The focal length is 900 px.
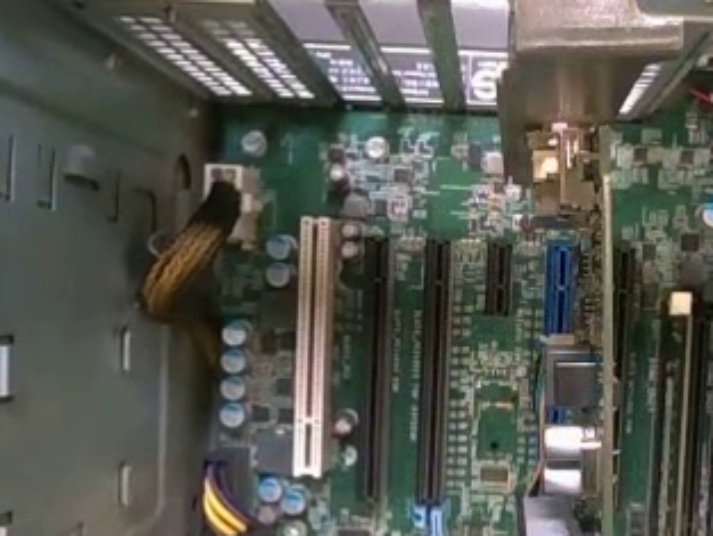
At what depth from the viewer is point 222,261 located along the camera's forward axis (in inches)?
12.41

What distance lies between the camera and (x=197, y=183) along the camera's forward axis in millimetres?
310

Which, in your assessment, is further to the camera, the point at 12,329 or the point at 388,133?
the point at 388,133

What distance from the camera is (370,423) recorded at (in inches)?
12.03

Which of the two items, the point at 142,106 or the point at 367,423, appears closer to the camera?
the point at 142,106

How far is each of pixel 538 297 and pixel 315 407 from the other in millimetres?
83

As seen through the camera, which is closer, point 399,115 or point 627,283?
point 627,283

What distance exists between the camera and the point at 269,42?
239mm

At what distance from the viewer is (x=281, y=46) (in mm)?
244

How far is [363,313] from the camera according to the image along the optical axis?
308mm

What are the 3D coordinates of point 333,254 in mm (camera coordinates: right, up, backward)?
(-7, 4, -305)

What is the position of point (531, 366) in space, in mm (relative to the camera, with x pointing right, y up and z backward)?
(59, -33, -296)

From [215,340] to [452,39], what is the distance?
0.443 feet

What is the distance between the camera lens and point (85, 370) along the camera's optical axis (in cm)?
23.9

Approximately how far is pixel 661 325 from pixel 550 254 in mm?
45

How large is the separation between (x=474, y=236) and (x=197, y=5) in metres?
0.127

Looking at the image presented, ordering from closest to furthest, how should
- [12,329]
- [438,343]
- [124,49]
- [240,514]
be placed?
1. [12,329]
2. [124,49]
3. [240,514]
4. [438,343]

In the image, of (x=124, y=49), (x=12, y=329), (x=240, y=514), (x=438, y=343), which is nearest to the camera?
(x=12, y=329)

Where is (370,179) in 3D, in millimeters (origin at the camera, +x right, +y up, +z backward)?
(5, 29, -310)

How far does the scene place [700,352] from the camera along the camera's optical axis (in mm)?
288

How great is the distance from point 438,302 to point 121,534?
0.400ft

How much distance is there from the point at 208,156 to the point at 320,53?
0.265ft

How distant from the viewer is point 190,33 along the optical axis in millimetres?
233
